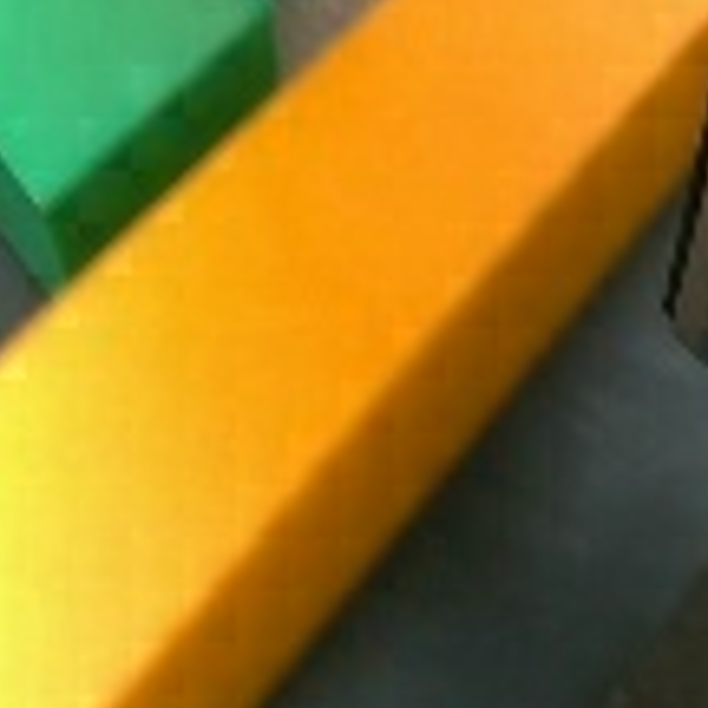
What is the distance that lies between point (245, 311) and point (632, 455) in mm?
68

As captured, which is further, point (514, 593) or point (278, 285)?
point (514, 593)

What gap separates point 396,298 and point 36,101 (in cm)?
6.3

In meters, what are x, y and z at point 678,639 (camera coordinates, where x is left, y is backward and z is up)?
(-0.044, -0.139, -0.029)

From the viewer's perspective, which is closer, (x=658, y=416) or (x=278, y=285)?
(x=278, y=285)

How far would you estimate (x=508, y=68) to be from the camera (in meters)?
0.148

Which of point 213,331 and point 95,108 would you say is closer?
point 213,331

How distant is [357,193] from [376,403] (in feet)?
0.080

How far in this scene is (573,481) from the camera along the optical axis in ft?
0.530

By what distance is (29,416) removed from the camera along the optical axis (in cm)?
12.8

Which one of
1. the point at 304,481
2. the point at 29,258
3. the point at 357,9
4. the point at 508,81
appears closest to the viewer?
the point at 304,481

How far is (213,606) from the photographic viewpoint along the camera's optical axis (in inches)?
4.71

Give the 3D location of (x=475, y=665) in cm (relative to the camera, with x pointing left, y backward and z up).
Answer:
(-1.8, -15.1, -3.4)

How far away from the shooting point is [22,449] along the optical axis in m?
0.127

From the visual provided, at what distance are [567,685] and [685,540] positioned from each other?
0.026 m

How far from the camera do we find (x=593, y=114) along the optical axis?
144 millimetres

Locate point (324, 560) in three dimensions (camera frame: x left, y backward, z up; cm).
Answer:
(0.4, -14.0, -2.1)

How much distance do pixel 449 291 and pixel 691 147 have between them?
2.56 inches

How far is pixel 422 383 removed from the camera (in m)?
0.135

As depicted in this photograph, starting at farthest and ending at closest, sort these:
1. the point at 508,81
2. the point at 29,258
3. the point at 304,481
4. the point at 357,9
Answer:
the point at 357,9 > the point at 29,258 > the point at 508,81 > the point at 304,481

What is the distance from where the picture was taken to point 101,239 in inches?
6.33

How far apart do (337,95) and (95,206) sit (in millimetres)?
39

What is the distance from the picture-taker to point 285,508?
0.123 m
